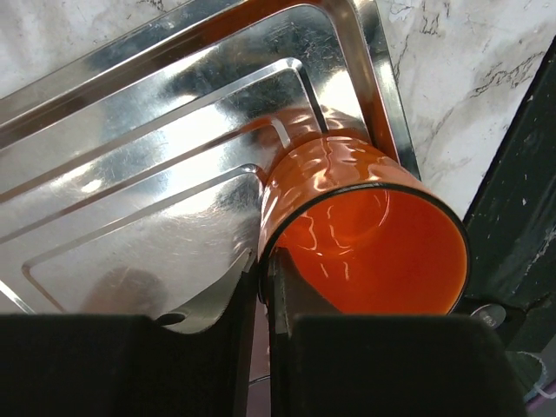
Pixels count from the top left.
For the surface at (518, 231) and the surface at (523, 37), how much farther from the camera is the first?
A) 2.3 inches
B) 1.5 inches
C) 5.4 inches
D) 3.5 inches
A

How far back from the lens is the surface at (510, 40)?
A) 3.9 inches
B) 7.1 inches
C) 13.0 inches
B

Taking the surface at (320, 89) as the closer one, how much farther is the surface at (217, 244)?
A) 1.6 inches
B) 0.8 inches
A

Could you estimate how far the surface at (439, 48) is from the camera?
A) 7.1 inches
B) 17.5 inches
C) 11.2 inches
A

What's the distance between the surface at (217, 244) and the surface at (523, 37)?
A) 2.2 inches
B) 8.4 inches
C) 4.3 inches
D) 1.1 inches
B

What is the true 3D distance from the surface at (518, 231) to the surface at (169, 60)?
A) 5.0 inches
B) 2.5 inches
C) 9.9 inches
D) 1.3 inches
C

Say the depth of the surface at (169, 60).
A) 6.8 inches
B) 3.2 inches
A

